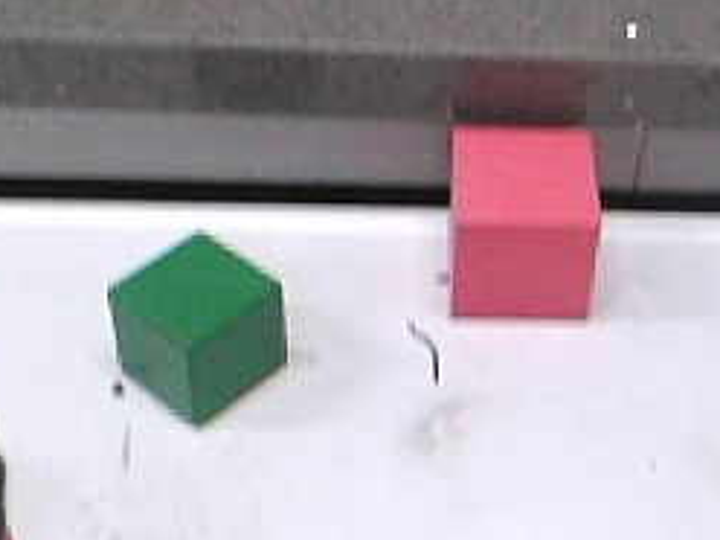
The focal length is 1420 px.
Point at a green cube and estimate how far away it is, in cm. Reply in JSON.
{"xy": [195, 315], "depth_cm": 53.6}
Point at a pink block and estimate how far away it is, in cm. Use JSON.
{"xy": [524, 184], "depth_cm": 58.5}
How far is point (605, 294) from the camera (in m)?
0.621
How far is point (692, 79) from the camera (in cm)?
60.8
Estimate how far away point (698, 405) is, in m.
0.577
